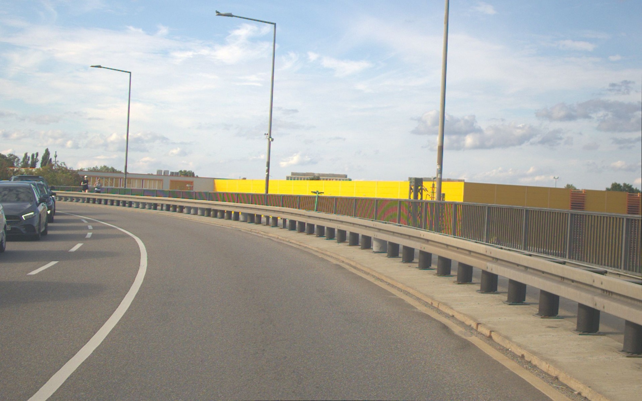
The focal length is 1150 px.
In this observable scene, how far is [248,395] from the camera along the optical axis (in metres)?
8.12

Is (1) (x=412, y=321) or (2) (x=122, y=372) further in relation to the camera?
(1) (x=412, y=321)

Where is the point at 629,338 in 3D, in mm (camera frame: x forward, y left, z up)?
(10749, -2916, -1325)

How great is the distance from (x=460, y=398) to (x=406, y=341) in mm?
3138

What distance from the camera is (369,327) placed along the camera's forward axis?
12.0 meters

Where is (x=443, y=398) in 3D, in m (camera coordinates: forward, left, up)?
(8.11, -0.88, -1.42)

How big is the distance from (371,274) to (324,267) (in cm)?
182

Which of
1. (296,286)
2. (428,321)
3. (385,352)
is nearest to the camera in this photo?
(385,352)

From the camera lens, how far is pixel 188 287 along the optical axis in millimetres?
16306

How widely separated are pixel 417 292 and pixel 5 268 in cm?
768

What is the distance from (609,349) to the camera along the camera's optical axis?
10.1m

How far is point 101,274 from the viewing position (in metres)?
18.5

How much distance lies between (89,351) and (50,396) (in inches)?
83.7

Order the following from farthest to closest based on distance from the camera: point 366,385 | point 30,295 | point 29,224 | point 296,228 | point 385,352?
point 296,228
point 29,224
point 30,295
point 385,352
point 366,385

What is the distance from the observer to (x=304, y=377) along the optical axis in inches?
349

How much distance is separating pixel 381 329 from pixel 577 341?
88.7 inches

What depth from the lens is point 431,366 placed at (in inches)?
379

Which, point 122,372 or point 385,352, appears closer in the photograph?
point 122,372

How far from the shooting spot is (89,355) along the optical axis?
9.92 m

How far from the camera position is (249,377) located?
890 cm

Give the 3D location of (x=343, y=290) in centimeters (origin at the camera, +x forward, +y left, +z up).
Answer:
(1621, -35, -132)

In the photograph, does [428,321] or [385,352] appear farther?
[428,321]

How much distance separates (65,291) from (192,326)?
4.23 metres
